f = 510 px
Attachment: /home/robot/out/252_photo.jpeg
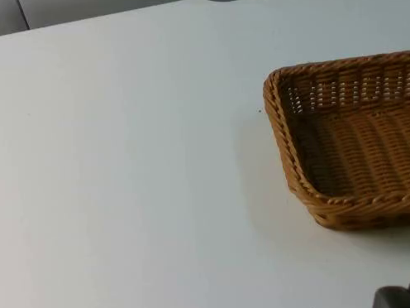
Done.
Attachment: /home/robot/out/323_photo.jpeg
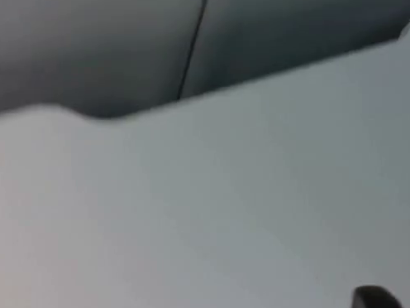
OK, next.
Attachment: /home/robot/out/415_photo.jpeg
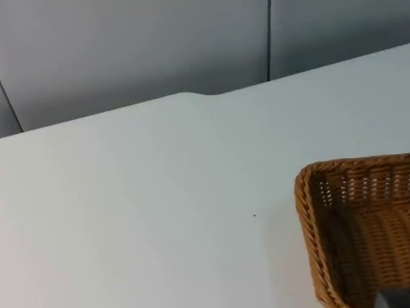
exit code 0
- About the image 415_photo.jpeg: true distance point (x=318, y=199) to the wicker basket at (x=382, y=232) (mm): 75
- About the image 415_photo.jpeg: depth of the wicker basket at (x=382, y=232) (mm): 530
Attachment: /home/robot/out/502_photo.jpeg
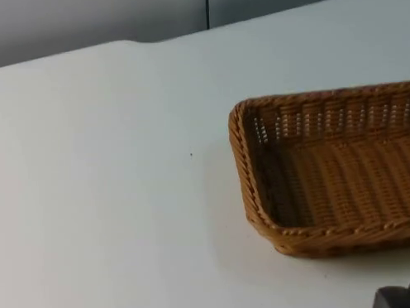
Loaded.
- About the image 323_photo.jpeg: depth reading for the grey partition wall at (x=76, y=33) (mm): 438
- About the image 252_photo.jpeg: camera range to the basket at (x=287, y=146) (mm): 472
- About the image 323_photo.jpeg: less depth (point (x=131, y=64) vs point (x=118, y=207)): point (x=118, y=207)
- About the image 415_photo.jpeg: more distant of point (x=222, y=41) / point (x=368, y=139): point (x=222, y=41)
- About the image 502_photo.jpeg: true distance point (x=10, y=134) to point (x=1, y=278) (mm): 210
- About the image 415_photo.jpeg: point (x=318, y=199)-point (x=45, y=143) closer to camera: point (x=318, y=199)
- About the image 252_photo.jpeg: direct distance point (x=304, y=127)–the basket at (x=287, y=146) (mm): 83
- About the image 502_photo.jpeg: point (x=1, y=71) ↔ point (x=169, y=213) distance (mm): 364
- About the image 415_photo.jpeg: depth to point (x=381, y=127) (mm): 655
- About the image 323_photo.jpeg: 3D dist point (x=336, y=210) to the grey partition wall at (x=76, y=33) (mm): 268
